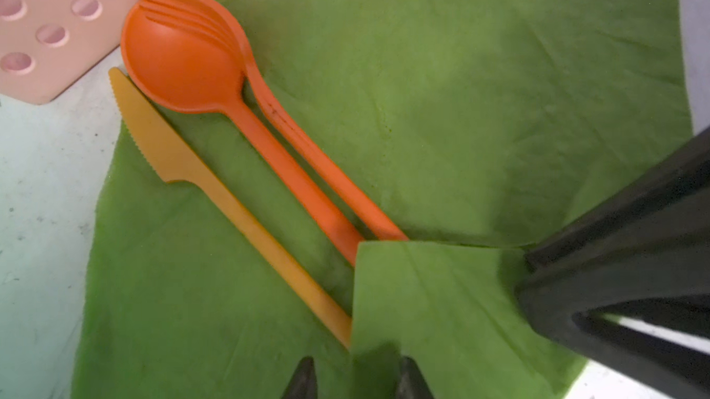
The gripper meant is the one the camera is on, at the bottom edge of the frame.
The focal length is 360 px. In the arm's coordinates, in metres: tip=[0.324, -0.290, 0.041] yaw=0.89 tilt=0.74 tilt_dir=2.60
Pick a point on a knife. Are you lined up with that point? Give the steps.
Knife: pixel (170, 154)
Where the gripper would land if it went straight down: (358, 376)
Error right in the picture ≈ -0.069 m
Error up in the picture ≈ 0.066 m
Picture right, in the arm's axes = (cos(yaw), sin(yaw)) = (cos(0.89), sin(0.89)) = (0.629, 0.777)
Picture up, in the arm's axes = (-sin(yaw), cos(yaw)) = (-0.777, 0.629)
Move = error right * picture right + error up * picture up = -0.069 * (0.629, 0.777) + 0.066 * (-0.777, 0.629) = (-0.095, -0.012) m
Goal = tip + move = (0.324, -0.290) + (-0.095, -0.012) = (0.229, -0.302) m
Distance to move = sqrt((-0.095)^2 + (-0.012)^2) = 0.096 m
Lined up (within 0.02 m)? 0.096 >= 0.02, so no
